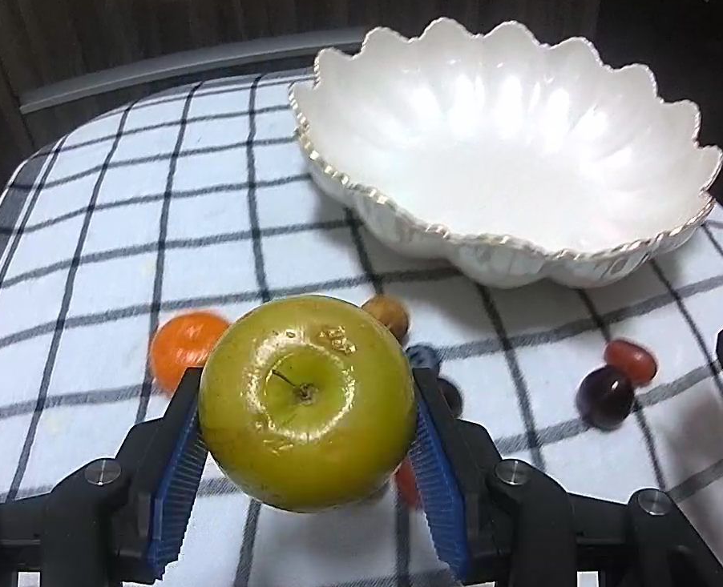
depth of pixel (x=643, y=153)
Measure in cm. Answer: ~30.9 cm
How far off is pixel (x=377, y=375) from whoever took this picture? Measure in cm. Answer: ~9.5 cm
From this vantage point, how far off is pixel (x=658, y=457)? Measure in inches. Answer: ~7.5 in
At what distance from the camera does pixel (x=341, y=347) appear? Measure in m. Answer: ~0.095 m
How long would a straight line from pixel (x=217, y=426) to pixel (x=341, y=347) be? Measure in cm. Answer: ~2.8 cm
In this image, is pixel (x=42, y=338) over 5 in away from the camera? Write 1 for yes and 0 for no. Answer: 1
